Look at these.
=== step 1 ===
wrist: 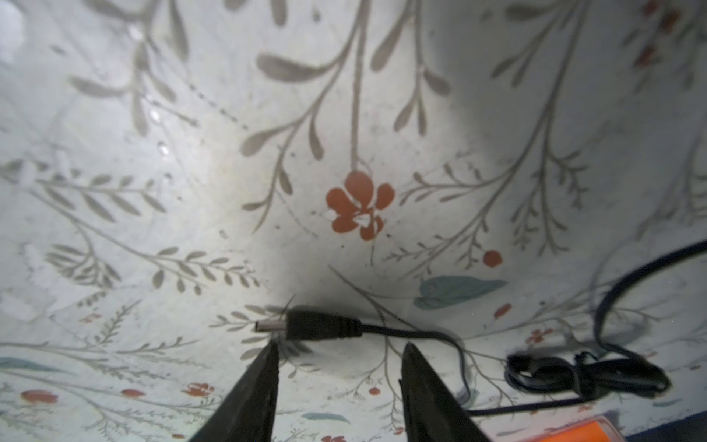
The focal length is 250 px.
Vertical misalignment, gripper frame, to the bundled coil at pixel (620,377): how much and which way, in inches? Down 0.7in.
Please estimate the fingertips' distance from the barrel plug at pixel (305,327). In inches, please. About 0.8in.
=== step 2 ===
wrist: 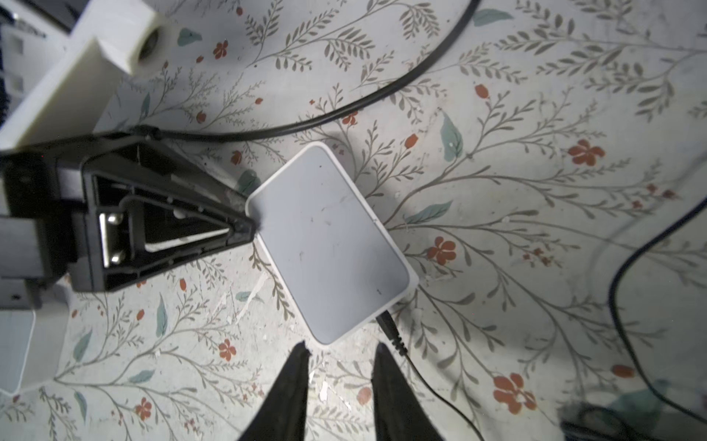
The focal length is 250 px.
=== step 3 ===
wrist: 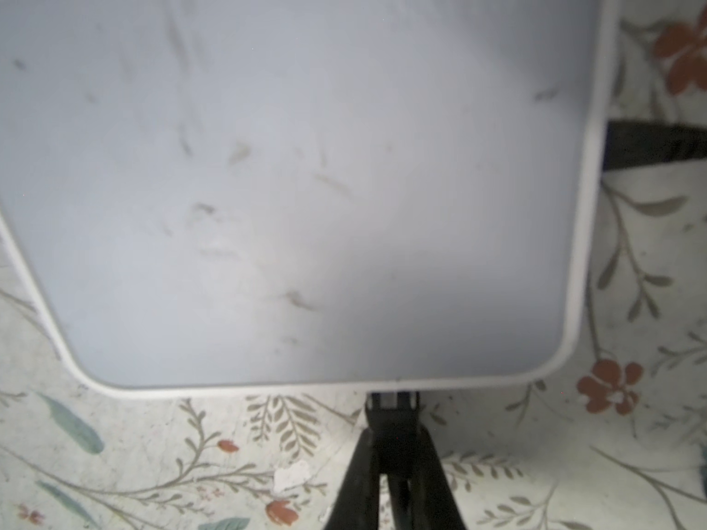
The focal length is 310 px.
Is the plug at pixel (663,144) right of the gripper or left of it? Right.
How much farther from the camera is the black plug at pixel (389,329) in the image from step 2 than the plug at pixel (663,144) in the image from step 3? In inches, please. 3.0in.
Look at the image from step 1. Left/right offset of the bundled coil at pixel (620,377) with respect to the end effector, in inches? Right 4.8in.
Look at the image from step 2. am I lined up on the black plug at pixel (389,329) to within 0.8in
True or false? False.
